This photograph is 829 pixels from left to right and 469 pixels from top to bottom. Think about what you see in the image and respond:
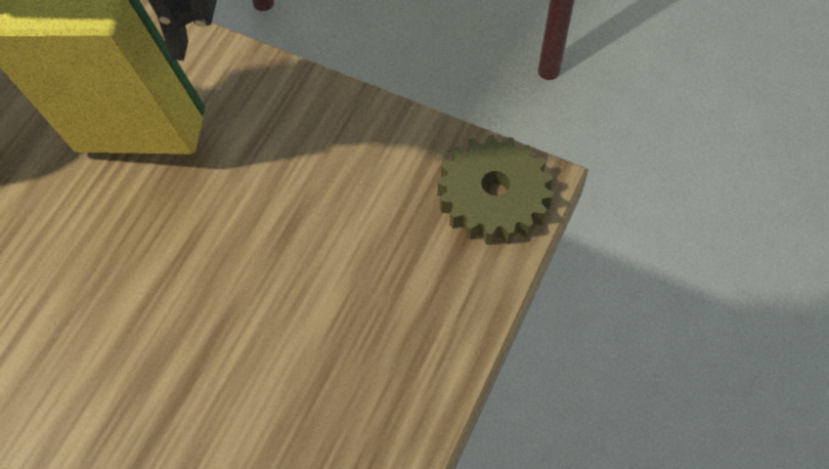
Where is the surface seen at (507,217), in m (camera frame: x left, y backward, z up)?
(-0.047, -0.549, 0.009)

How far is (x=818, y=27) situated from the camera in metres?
1.411

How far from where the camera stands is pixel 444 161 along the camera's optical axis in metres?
0.565

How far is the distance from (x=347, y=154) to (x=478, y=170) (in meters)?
0.071

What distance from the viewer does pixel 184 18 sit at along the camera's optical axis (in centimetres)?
46.4

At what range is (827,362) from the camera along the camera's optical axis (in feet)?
3.898

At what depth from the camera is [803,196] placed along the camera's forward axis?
128.9 centimetres

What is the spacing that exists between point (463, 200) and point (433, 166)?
34 mm

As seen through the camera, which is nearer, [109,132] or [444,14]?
[109,132]

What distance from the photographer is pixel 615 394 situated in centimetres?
116.9

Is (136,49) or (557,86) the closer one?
(136,49)

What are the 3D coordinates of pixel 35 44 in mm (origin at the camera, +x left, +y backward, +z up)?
(166, -479, 83)

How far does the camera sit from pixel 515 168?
0.563 meters

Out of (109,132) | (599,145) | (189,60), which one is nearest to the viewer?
(109,132)

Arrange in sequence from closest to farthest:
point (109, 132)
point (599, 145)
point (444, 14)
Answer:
point (109, 132)
point (599, 145)
point (444, 14)

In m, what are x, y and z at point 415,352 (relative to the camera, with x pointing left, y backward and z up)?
(-0.001, -0.527, -0.057)

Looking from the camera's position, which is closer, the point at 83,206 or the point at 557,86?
the point at 83,206

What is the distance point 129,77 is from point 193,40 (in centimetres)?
12.6

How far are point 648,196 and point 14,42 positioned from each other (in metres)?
0.925

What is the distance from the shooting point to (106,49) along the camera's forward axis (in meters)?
0.477

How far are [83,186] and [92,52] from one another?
109 millimetres

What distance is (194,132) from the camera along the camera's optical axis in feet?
1.816

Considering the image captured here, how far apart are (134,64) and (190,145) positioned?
0.071 m
